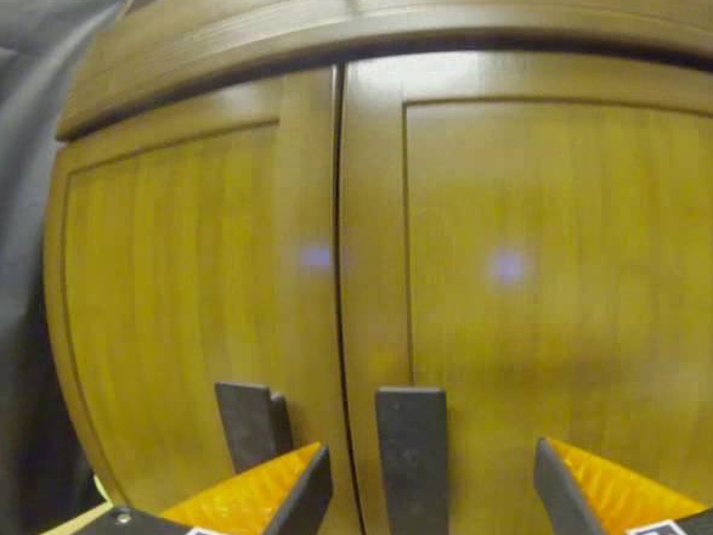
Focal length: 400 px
**Report the depth value at the spot at pixel (365,294). [inches] Answer in JSON.**
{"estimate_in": 6.6}

**Need depth of the spot at pixel (411,415) from the camera. [inches] Answer in JSON.**
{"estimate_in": 5.6}

**Is the spot at pixel (414,54) nearer the camera than the spot at pixel (678,365) is? Answer in JSON.**
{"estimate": false}

**If I'm looking through this camera, how far away is the spot at pixel (192,372) (inches)? Answer in JSON.**
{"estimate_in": 7.9}

**Give the depth of the spot at pixel (697,245) relative to the camera. [inches] Answer in JSON.**
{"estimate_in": 4.7}

**Compute the depth of the spot at pixel (233,403) in camera coordinates. [inches] Answer in JSON.**
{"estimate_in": 6.3}

**Find the distance between the spot at pixel (411,415) and the spot at pixel (233,403). [inches] Answer in JSON.**
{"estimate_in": 3.1}

